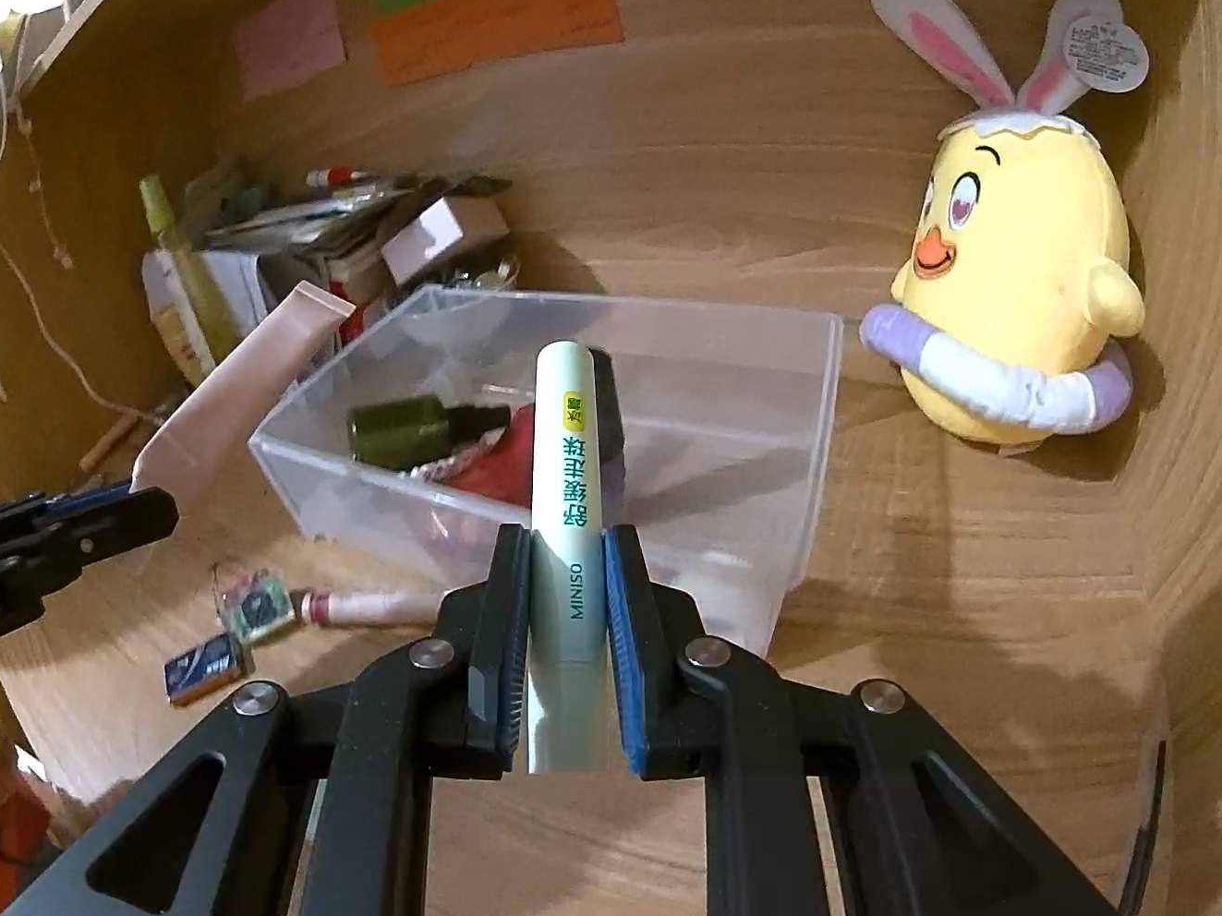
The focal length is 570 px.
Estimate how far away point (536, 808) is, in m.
0.17
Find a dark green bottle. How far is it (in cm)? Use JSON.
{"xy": [405, 428], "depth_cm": 29.9}
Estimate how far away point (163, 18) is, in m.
0.35
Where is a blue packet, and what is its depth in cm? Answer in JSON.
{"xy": [206, 666], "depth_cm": 22.4}
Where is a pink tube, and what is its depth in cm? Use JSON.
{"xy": [237, 382], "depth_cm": 20.0}
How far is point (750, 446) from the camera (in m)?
0.30
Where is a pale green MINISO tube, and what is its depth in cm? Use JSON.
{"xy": [563, 456], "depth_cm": 12.7}
